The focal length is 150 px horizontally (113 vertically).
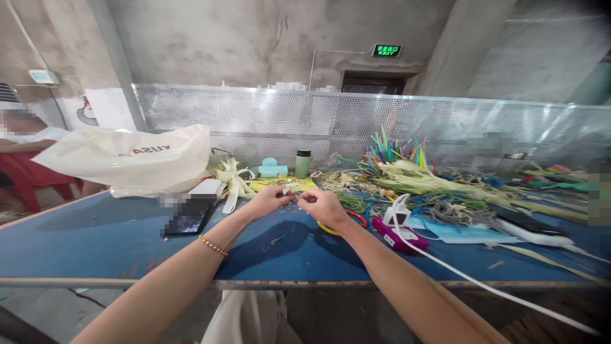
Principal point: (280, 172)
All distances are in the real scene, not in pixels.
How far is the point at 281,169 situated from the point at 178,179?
1.393ft

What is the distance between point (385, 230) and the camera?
1.076ft

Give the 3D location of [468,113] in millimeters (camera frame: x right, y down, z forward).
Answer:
(880, -369, 697)

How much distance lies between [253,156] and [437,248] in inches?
28.95

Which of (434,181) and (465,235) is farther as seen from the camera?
(434,181)

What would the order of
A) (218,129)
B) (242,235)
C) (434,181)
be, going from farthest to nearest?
(218,129) → (434,181) → (242,235)

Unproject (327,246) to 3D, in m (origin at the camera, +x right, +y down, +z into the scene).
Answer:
(0.092, 0.198, 0.303)

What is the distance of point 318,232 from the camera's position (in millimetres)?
346

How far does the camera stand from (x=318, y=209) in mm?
284

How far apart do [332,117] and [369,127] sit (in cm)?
18.8

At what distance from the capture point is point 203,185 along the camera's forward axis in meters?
0.489

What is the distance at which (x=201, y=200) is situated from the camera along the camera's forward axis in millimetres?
469

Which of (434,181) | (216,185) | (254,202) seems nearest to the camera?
(254,202)

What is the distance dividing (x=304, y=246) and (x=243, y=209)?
0.161 meters

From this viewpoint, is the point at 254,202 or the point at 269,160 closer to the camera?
the point at 254,202

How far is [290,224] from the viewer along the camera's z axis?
372mm

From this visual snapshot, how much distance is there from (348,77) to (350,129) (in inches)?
80.82

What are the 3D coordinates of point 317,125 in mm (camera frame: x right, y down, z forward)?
(174, -309, 736)

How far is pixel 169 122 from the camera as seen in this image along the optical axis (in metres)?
0.670

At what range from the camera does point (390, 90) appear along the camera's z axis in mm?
2264

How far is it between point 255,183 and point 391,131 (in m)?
0.721

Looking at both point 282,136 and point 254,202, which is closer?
point 254,202

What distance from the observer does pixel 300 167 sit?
0.718 meters
